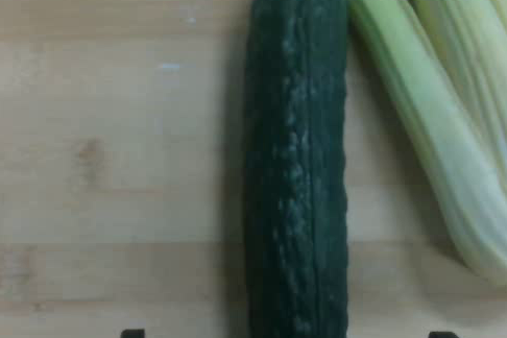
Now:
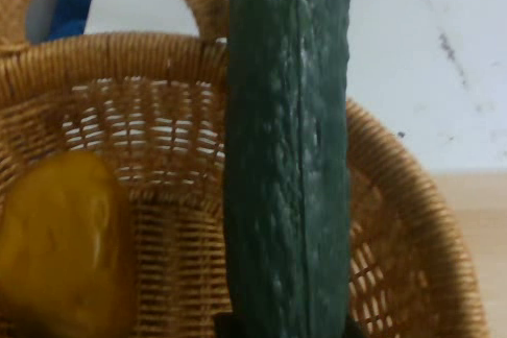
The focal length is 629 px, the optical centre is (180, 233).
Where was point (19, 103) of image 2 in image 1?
out of view
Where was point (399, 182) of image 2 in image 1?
out of view
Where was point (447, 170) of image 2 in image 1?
out of view
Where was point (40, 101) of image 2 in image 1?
out of view
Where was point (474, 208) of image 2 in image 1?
out of view
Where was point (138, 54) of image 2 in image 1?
out of view
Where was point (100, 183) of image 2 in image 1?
out of view
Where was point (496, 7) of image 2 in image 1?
out of view
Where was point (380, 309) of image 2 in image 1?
out of view
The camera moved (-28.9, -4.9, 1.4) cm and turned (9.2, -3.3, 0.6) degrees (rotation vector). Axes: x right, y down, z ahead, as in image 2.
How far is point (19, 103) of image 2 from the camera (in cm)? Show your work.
In image 1: out of view, so can't triangulate
Depth ≈ 27.7 cm
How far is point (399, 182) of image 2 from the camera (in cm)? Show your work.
In image 1: out of view, so can't triangulate
Depth ≈ 23.3 cm
